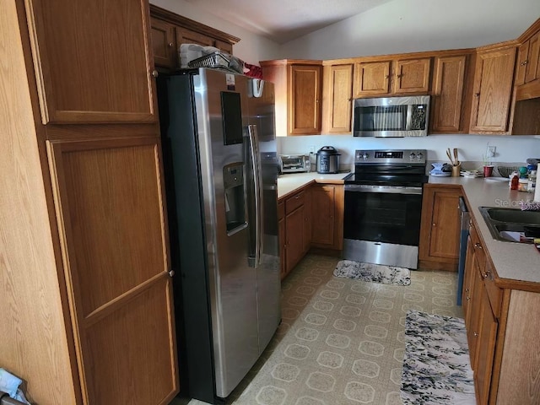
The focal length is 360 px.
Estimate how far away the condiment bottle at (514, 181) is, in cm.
301.4
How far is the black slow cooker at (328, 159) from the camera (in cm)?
411.7
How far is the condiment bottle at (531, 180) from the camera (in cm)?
288.1
